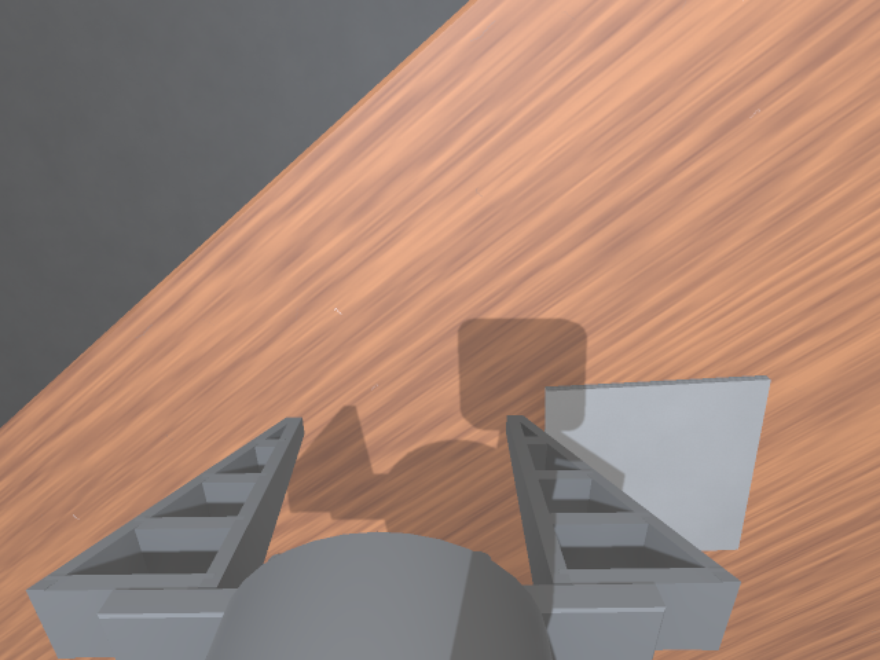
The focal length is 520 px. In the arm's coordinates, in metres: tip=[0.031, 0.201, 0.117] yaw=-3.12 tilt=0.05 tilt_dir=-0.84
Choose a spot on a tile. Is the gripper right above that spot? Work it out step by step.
Tile: at (670, 446)
Where the gripper would land: (417, 341)
Gap right in the picture ≈ 0.116 m
Gap up in the picture ≈ -0.051 m
Picture right, in the arm's axes = (cos(yaw), sin(yaw)) = (cos(-3.12), sin(-3.12)) = (-1.000, -0.022)
Picture up, in the arm's axes = (-sin(yaw), cos(yaw)) = (0.022, -1.000)
Move = gap right × picture right + gap up × picture up = 0.116 × (-1.000, -0.022) + (-0.051) × (0.022, -1.000) = (-0.117, 0.048) m
Target = tip + move = (0.031, 0.201) + (-0.117, 0.048) = (-0.086, 0.249) m
Distance to move = √((-0.117)² + 0.048²) = 0.126 m
Lined up (within 0.02 m)? 0.126 ≥ 0.02, so no
